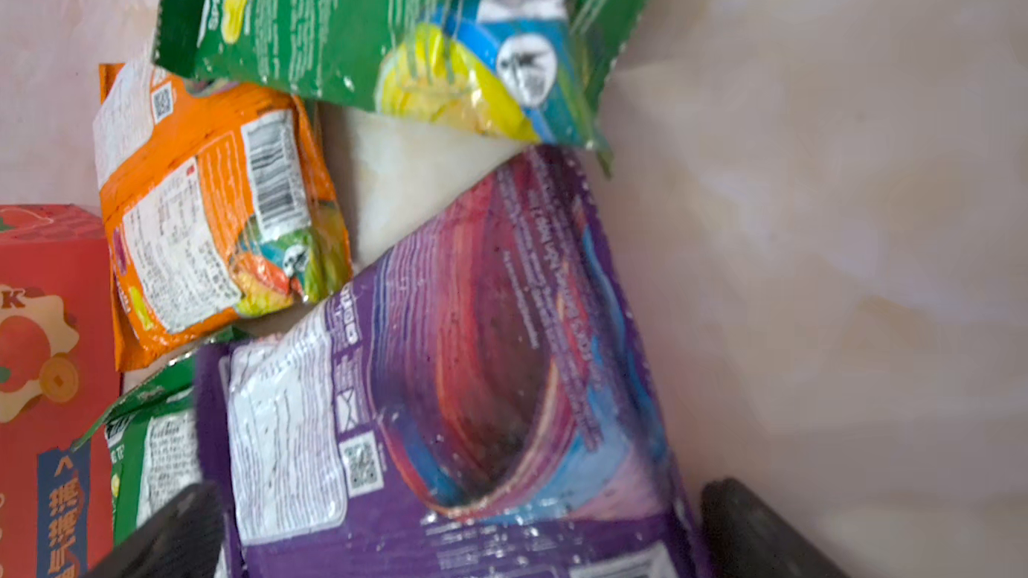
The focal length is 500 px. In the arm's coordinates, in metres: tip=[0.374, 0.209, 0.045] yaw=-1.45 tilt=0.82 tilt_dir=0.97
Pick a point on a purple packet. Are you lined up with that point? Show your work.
Purple packet: pixel (443, 396)
Spot straight below the gripper: (462, 503)
Gap right in the image: about -0.007 m
Gap up in the image: about 0.018 m
Image right, in the arm's axes = (cos(yaw), sin(yaw)) = (cos(-1.45), sin(-1.45)) = (0.121, -0.993)
Image up, in the arm's axes = (-sin(yaw), cos(yaw)) = (0.993, 0.121)
Move = gap right * image right + gap up * image up = -0.007 * (0.121, -0.993) + 0.018 * (0.993, 0.121) = (0.017, 0.009) m
New position = tip + move = (0.374, 0.209) + (0.017, 0.009) = (0.391, 0.218) m
Length of the move = sqrt(0.017^2 + 0.009^2) = 0.019 m
Lined up (within 0.02 m)? 0.019 < 0.02, so yes
